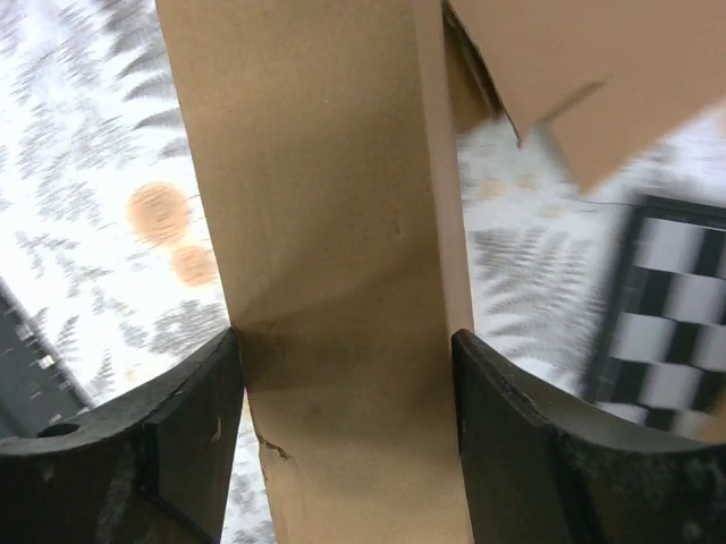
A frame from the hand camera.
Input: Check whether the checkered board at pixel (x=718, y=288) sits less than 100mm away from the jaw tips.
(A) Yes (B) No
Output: (B)
